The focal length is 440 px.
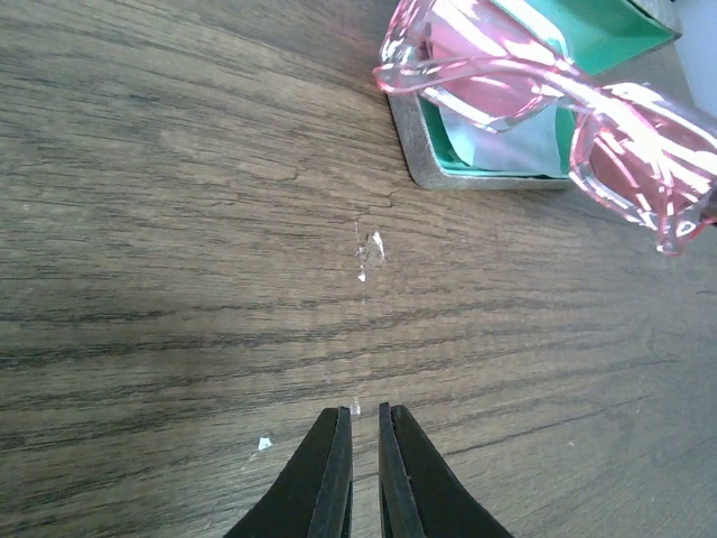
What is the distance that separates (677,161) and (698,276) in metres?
0.33

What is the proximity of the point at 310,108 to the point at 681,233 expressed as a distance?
15.2 cm

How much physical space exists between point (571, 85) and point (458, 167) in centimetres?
6.1

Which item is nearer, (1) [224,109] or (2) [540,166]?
(1) [224,109]

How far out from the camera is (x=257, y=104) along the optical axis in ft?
0.52

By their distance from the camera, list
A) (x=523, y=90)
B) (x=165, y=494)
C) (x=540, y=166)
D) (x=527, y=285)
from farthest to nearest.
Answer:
(x=540, y=166), (x=527, y=285), (x=523, y=90), (x=165, y=494)

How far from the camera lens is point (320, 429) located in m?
0.08

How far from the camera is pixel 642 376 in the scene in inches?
11.26

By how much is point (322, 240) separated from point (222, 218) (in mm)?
37

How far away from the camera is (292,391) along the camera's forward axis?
0.448 ft

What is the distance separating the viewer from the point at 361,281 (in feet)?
0.54

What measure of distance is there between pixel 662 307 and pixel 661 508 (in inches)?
5.91

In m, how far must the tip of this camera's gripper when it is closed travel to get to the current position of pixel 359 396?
0.06

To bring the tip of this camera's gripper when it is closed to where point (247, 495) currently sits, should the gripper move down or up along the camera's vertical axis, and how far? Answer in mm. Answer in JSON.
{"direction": "down", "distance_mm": 27}

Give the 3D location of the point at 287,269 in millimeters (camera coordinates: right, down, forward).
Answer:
(-25, -1, 147)

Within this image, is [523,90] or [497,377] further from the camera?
[497,377]

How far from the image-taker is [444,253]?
197 mm

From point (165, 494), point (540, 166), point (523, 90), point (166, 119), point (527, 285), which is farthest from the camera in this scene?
point (540, 166)

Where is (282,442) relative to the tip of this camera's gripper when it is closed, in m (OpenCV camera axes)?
(-0.024, 0.016, 0.035)

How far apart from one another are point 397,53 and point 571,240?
176 mm

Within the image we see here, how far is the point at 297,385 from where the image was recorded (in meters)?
0.14

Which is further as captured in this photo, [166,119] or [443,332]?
[443,332]

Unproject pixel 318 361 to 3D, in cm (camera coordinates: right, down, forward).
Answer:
(-1.5, 2.9, 14.5)

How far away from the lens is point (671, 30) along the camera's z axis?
229 millimetres

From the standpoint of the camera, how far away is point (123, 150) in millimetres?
124

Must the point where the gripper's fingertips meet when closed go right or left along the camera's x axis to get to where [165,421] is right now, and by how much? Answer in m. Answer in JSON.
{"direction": "left", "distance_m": 0.052}

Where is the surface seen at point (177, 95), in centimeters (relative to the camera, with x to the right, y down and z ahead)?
(-5.9, -5.7, 13.9)
